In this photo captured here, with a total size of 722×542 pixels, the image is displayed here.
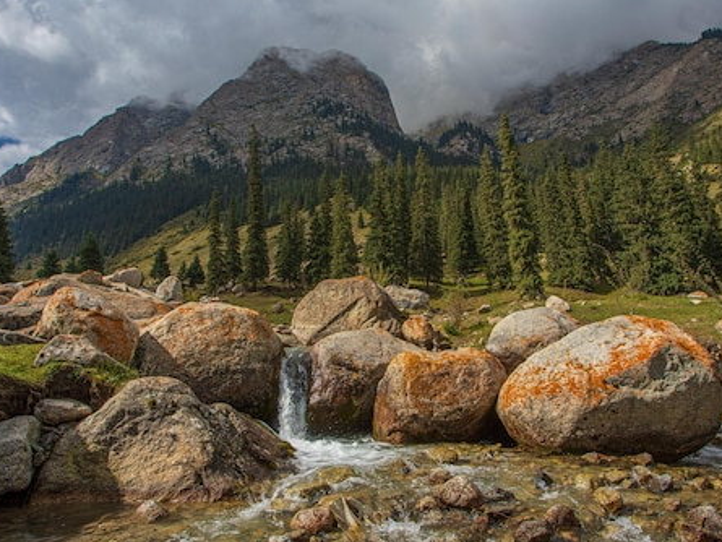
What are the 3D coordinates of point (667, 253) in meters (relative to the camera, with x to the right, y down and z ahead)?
(35.10, -1.88, 55.04)

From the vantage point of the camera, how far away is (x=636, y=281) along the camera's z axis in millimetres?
56506

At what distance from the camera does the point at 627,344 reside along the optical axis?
44.6 feet

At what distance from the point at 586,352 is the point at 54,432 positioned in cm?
1395

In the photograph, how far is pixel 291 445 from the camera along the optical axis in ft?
52.0

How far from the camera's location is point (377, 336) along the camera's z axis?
19.8 metres

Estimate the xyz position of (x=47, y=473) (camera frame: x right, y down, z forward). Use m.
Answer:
(-6.76, 4.39, 10.68)

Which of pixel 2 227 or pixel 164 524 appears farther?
pixel 2 227

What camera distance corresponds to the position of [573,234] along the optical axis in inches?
2743

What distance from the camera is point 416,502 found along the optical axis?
10.4 m

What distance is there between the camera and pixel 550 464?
1277 cm

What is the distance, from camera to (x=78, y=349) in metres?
13.8

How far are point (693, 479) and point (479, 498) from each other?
5900 mm

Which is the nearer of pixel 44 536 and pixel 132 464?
pixel 44 536

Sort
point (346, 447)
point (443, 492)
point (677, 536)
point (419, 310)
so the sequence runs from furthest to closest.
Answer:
point (419, 310), point (346, 447), point (443, 492), point (677, 536)

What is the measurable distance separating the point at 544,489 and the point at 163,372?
12185mm

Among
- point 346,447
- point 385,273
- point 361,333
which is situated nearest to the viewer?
point 346,447

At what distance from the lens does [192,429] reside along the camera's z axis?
38.2 feet

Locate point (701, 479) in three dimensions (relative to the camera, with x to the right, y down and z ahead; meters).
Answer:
(8.23, 5.04, 11.30)

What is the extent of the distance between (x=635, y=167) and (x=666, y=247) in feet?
50.5

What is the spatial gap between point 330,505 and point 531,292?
1864 inches

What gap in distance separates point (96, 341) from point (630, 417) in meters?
16.3

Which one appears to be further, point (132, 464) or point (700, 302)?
point (700, 302)
